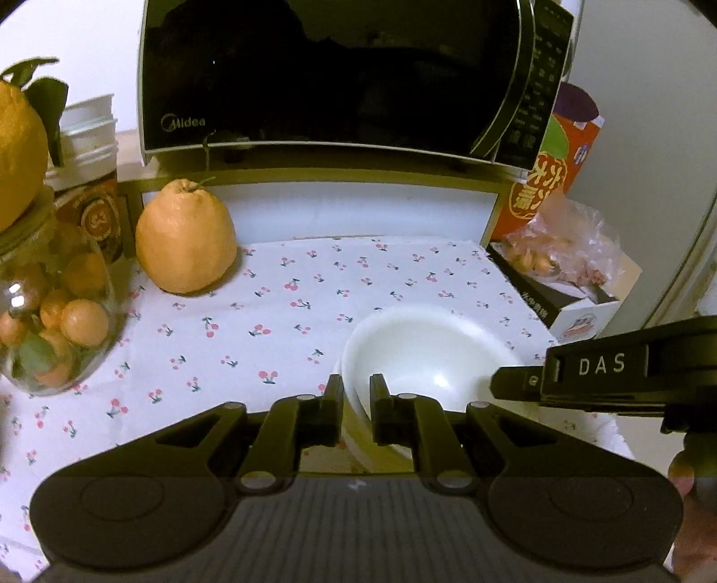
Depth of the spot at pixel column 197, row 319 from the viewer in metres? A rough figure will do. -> 0.26m
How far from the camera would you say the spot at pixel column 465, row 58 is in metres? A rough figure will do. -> 0.24m
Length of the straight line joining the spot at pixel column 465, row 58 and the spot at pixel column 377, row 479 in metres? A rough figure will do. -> 0.34m
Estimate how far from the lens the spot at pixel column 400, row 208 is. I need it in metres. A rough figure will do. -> 0.41m
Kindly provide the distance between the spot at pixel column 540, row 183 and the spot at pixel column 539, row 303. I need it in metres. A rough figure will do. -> 0.25m
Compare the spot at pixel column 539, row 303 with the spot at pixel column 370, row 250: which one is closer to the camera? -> the spot at pixel column 370, row 250
